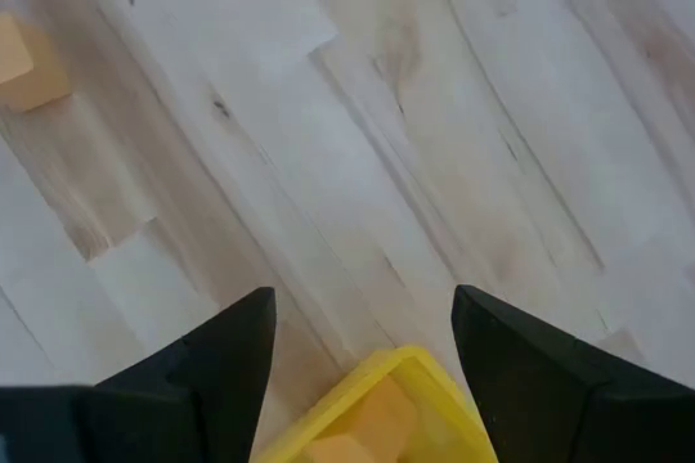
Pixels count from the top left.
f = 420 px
I need the distance from the fingertips to the orange block at (363,439). Measure in cm. Tell me briefly. I estimate 11.2 cm.
please estimate depth for the yellow bin at (448,439)
Measure in cm. Tell me briefly. I'd say 21.4 cm.
From the gripper's perspective, how far above or below its aim is the yellow bin at (448,439) in cm? Tell me briefly. I'd say 11.9 cm down.
How far left/right must the TCP travel to sit in line with the yellow bin at (448,439) in cm? Tell me briefly. About 5.2 cm to the right, I think.
